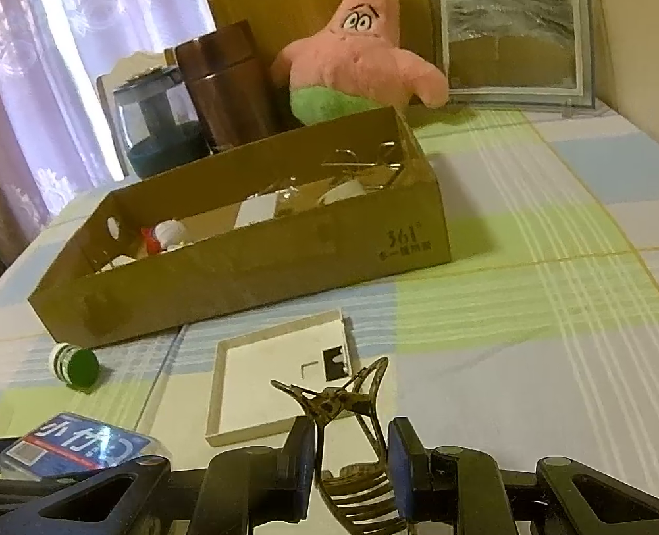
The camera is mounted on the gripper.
Pixel (59, 393) appears at a camera distance of 34.2cm.
In this image, the depth of pixel (540, 361) is roughly 24.6cm.
Looking at pixel (263, 480) and pixel (215, 106), the one further back is pixel (215, 106).
In camera coordinates, pixel (502, 416) has a depth of 22.4cm.
